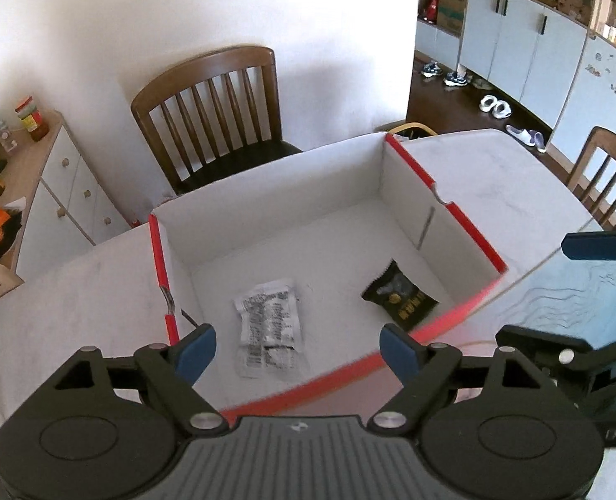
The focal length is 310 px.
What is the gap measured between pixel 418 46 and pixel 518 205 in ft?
8.904

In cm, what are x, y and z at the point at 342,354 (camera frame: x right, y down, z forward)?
(3.5, 10.6, 30.2)

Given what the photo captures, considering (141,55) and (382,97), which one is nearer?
(141,55)

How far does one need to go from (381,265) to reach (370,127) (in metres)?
1.081

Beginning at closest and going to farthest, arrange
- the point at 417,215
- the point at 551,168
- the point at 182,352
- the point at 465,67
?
the point at 182,352 → the point at 417,215 → the point at 551,168 → the point at 465,67

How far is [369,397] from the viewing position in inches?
10.93

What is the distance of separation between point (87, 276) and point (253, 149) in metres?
0.759

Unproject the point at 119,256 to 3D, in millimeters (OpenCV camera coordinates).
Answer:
(-269, 8, 389)

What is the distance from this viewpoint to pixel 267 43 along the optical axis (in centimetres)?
82.2

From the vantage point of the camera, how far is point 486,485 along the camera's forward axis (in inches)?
1.40

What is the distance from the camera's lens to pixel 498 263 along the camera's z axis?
0.774 feet

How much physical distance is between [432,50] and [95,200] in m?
2.750

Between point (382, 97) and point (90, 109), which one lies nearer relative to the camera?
point (90, 109)

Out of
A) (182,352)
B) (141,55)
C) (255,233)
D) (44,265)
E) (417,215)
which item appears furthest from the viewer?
(141,55)

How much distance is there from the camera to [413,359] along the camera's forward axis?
10.2 centimetres

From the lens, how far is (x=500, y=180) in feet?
1.434

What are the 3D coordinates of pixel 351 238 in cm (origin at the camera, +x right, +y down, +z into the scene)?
(5.4, -1.4, 38.3)

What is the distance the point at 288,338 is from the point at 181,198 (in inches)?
6.96

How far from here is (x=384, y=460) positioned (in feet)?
0.154

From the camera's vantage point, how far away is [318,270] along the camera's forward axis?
1.185 ft

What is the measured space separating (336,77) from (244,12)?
1.393 ft

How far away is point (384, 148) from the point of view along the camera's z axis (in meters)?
0.347

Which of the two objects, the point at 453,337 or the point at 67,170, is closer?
the point at 453,337
